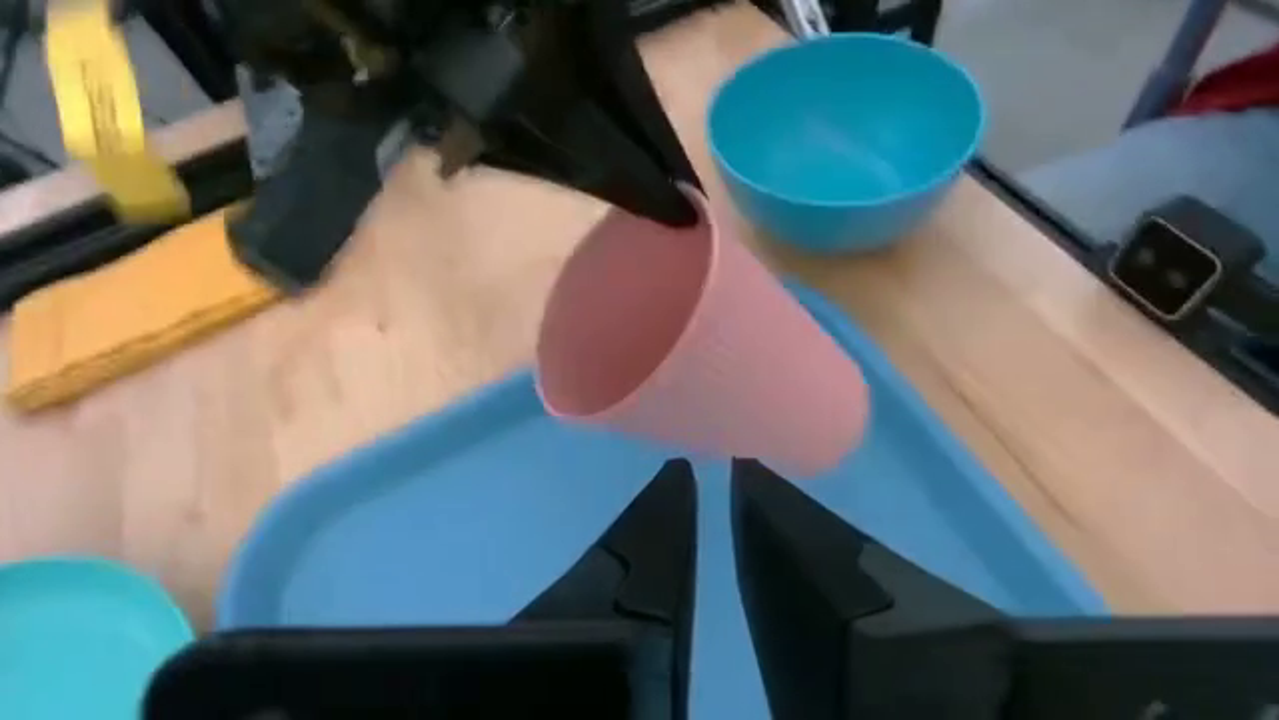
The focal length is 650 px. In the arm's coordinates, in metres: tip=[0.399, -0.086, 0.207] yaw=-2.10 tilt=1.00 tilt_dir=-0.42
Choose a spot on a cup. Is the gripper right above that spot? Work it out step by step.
Cup: pixel (688, 351)
Going straight down, the gripper lands at: (751, 701)
Gap right in the image ≈ -0.005 m
Gap up in the image ≈ 0.061 m
Image right, in the arm's axes = (cos(yaw), sin(yaw)) = (cos(-2.10), sin(-2.10)) = (-0.505, -0.863)
Image up, in the arm's axes = (-sin(yaw), cos(yaw)) = (0.863, -0.505)
Move = gap right * image right + gap up * image up = -0.005 * (-0.505, -0.863) + 0.061 * (0.863, -0.505) = (0.055, -0.026) m
Target = tip + move = (0.399, -0.086) + (0.055, -0.026) = (0.454, -0.112) m
Distance to move = sqrt(0.055^2 + (-0.026)^2) = 0.061 m
Lined up (within 0.02 m)? 0.061 >= 0.02, so no
